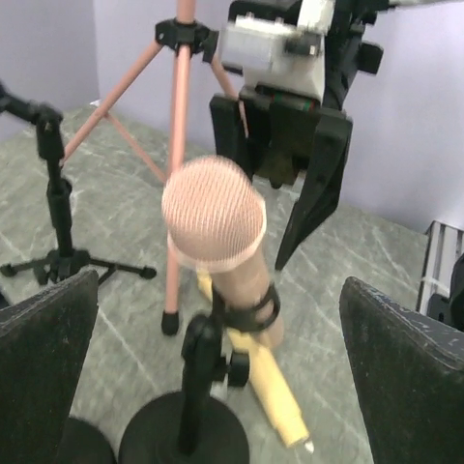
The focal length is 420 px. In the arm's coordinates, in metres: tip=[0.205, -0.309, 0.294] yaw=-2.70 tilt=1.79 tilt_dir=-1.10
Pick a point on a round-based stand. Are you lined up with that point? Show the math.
Round-based stand: at (143, 445)
Going straight down, the gripper lands: below the image
Offset right in the image ≈ -0.034 m
Offset up in the image ≈ 0.064 m
Image right, in the arm's axes = (cos(yaw), sin(yaw)) = (cos(-2.70), sin(-2.70)) = (-0.904, -0.427)
Image up, in the arm's axes = (-sin(yaw), cos(yaw)) = (0.427, -0.904)
Move = offset right × image right + offset up × image up = -0.034 × (-0.904, -0.427) + 0.064 × (0.427, -0.904) = (0.058, -0.043) m
New position = tip + move = (0.205, -0.309) + (0.058, -0.043) = (0.263, -0.352) m
Distance to move = √(0.058² + (-0.043)²) = 0.072 m
Lined up (within 0.02 m)? 0.072 ≥ 0.02, so no
